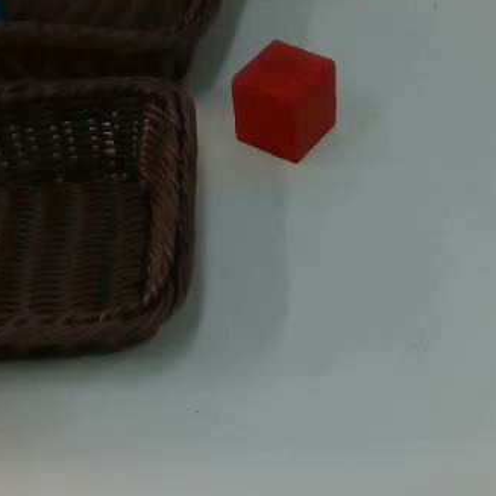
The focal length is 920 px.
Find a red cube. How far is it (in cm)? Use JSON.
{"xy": [285, 91], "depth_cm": 56.2}
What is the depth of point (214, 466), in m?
0.450
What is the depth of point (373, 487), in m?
0.438
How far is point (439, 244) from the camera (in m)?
0.540
